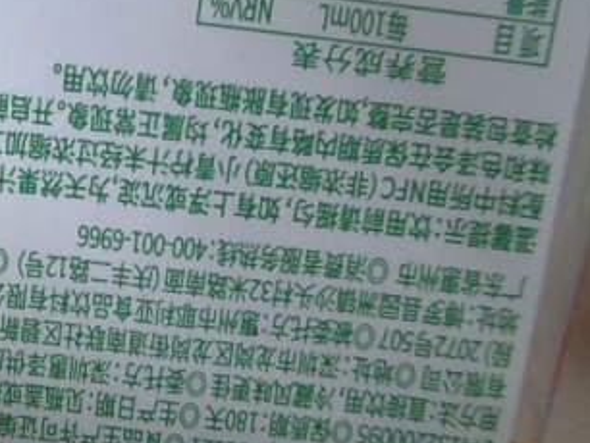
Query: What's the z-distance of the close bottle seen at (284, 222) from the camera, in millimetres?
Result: 62mm
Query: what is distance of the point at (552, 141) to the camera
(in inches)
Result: 2.6in
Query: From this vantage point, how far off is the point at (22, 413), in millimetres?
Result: 61mm
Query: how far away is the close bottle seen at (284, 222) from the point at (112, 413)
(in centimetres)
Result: 2.1cm
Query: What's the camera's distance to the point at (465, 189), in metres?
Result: 0.065m
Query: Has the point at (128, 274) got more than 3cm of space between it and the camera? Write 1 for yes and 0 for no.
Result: 1
